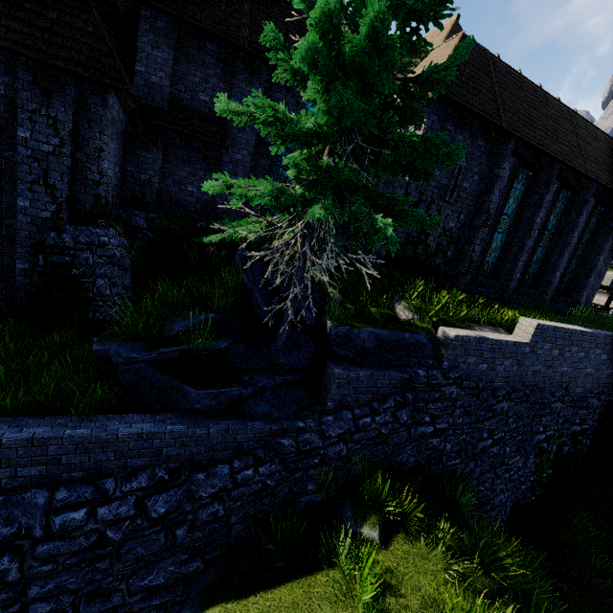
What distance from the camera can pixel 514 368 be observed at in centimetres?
888

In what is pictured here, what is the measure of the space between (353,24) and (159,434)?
786 centimetres

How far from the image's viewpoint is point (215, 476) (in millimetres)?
5891

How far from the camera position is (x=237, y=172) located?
11305 mm

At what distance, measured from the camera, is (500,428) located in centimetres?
918

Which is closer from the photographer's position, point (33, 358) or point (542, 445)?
point (33, 358)

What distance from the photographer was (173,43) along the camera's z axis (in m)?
9.51

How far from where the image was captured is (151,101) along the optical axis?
9.75 meters

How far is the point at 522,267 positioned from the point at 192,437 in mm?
15027

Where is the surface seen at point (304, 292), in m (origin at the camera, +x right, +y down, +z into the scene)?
(-0.06, -0.33, 7.30)

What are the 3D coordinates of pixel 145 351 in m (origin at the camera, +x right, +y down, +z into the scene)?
(-2.90, 0.80, 5.50)

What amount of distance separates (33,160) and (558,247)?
65.3 feet

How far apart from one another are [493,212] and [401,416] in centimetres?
959

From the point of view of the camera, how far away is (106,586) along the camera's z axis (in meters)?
5.20

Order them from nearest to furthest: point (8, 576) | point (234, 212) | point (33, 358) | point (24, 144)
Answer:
point (8, 576), point (33, 358), point (24, 144), point (234, 212)

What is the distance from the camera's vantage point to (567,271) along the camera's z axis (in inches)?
606

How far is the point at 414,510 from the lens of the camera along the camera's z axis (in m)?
6.59

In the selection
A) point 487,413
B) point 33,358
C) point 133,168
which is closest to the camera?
point 33,358

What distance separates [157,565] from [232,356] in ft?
12.8

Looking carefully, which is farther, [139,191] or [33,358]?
[139,191]

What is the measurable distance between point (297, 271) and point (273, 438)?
3.54 meters

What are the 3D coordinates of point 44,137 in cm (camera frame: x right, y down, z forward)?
(-590, -381, 690)

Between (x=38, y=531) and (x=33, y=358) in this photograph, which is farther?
(x=33, y=358)
